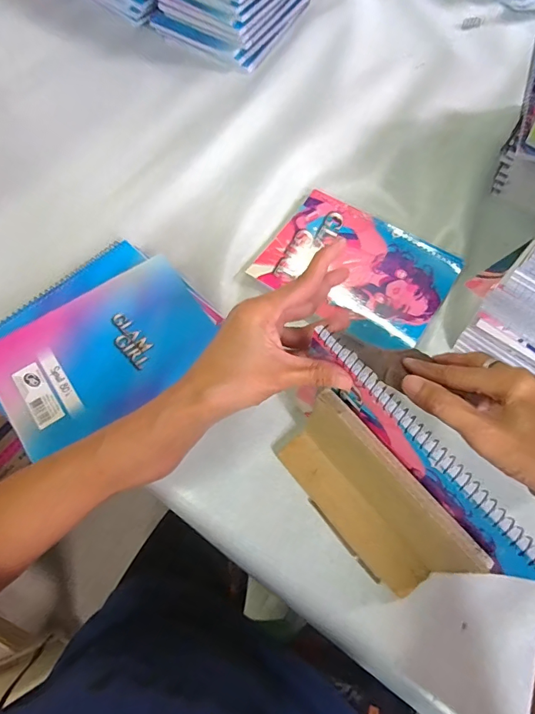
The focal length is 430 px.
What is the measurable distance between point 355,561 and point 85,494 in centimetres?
23.2

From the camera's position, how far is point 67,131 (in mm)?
608

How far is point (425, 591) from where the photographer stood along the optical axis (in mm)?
365

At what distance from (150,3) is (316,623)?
0.837 meters

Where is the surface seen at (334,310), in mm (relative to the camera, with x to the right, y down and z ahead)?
(71, -49, 462)

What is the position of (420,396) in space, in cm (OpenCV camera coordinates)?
(10.4, 2.7, 29.6)

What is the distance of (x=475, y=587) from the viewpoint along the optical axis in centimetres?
36.6

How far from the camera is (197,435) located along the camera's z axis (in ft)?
0.999

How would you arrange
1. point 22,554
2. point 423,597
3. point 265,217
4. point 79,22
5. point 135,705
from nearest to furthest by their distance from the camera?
point 135,705 → point 22,554 → point 423,597 → point 265,217 → point 79,22

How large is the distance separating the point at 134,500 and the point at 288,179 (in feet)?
3.426

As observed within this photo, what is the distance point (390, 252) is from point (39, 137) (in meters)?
0.505

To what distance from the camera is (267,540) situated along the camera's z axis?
0.384 metres

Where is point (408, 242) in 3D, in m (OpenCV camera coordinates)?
(0.163, -0.132, 0.500)

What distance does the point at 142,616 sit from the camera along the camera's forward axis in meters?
0.450

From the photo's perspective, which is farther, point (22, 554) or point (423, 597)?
point (423, 597)

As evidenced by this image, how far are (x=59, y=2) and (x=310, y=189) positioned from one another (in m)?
0.547

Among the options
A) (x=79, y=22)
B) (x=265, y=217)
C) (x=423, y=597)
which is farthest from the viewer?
(x=79, y=22)

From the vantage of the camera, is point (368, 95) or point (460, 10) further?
point (460, 10)

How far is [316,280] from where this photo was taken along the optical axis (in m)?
0.305

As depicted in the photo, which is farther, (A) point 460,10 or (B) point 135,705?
(A) point 460,10

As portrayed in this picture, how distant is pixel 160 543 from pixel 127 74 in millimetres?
674

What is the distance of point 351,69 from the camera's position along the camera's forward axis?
0.637m

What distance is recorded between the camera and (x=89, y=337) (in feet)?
1.360
